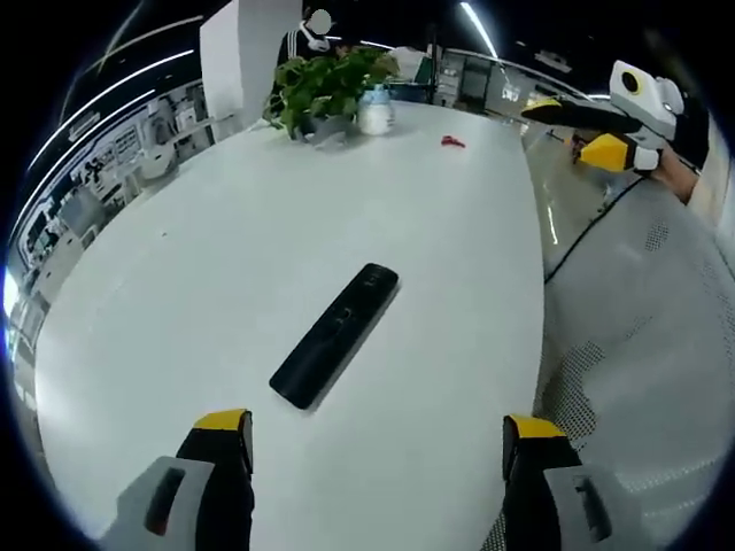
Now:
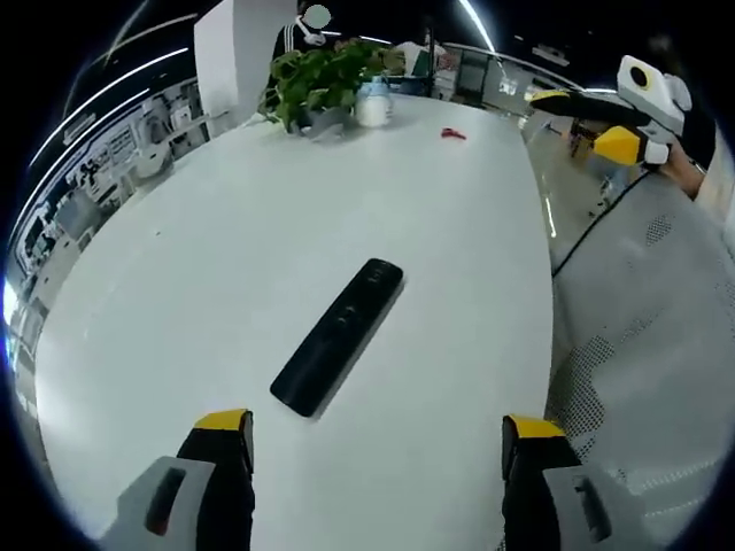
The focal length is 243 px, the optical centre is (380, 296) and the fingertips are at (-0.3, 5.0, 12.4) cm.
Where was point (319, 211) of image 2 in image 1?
[321, 217]
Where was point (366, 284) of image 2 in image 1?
[363, 287]
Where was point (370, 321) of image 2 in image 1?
[365, 322]
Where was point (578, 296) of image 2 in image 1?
[571, 302]
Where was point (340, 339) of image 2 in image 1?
[337, 338]
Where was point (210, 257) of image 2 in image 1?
[215, 259]
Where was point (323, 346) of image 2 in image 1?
[321, 346]
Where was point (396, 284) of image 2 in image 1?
[392, 287]
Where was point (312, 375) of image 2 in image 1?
[310, 371]
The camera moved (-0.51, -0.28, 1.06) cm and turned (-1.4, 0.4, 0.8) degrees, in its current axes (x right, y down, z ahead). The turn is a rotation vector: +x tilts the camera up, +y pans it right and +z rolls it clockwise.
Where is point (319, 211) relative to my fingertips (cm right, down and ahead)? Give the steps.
In image 1: (321, 217)
Lens distortion: small
Corrected for the turn = (321, 217) rotated by (1.4, -0.4, -0.8) degrees = (318, 211)
Shift in x = 318 - 319 = -1 px, too small to triangulate
Depth by eye ≈ 29.4 cm
Right of the camera ≈ -7.9 cm
Down from the camera ≈ -11.0 cm
Offset = (right, down, depth) - fingertips = (-7.9, -11.0, 29.4) - (-0.3, 5.0, 12.4) = (-7.6, -16.0, 17.0) cm
Between the fingers? no
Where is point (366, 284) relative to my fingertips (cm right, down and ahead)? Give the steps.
In image 1: (363, 287)
Lens distortion: small
Corrected for the turn = (363, 287) rotated by (1.4, -0.4, -0.8) degrees = (361, 281)
Shift in x = 361 - 366 = -5 px, too small to triangulate
Depth by eye ≈ 20.7 cm
Right of the camera = (x - centre x) * depth / focal length = (366 - 380) * 20.7 / 243 = -1.2 cm
Down from the camera = (y - centre y) * depth / focal length = (284 - 296) * 20.7 / 243 = -1.0 cm
Offset = (right, down, depth) - fingertips = (-1.2, -1.0, 20.7) - (-0.3, 5.0, 12.4) = (-0.9, -6.0, 8.3) cm
Between the fingers? no
